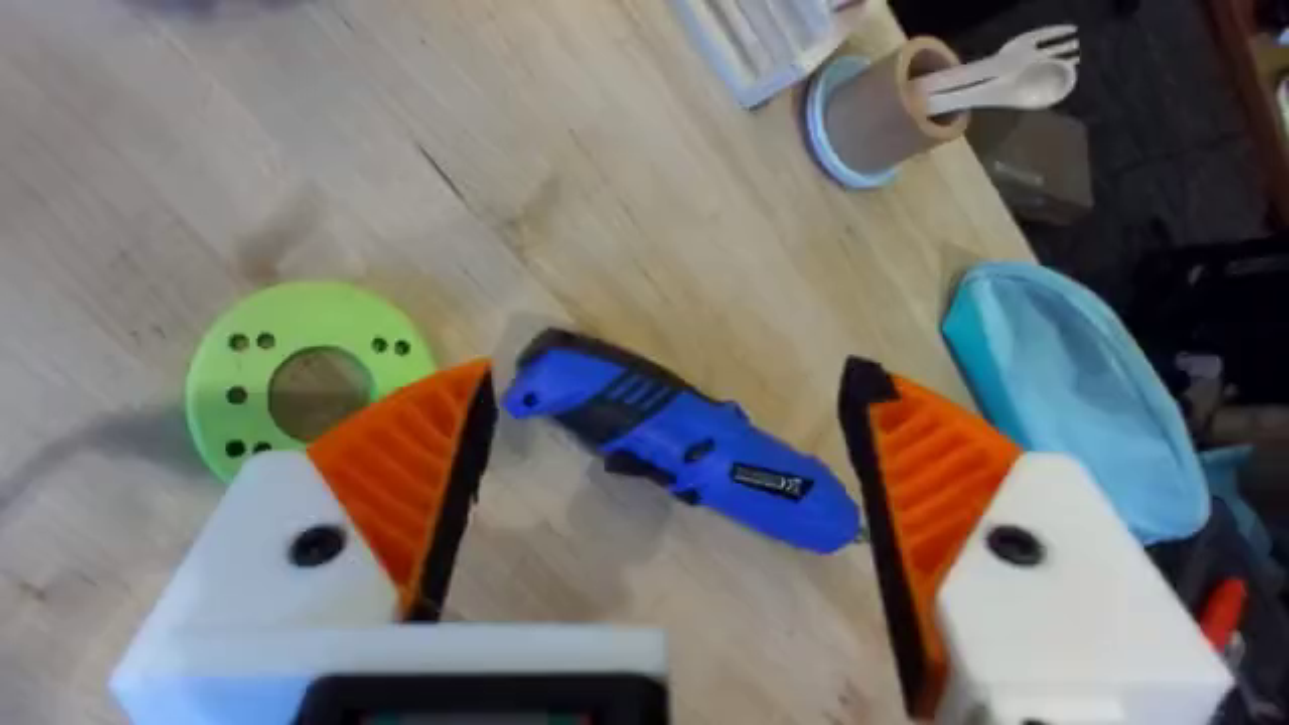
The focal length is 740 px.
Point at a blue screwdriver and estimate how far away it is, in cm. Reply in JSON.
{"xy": [675, 448], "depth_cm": 33.6}
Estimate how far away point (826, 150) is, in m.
0.428
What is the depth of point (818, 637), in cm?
42.0
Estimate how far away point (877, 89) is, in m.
0.397
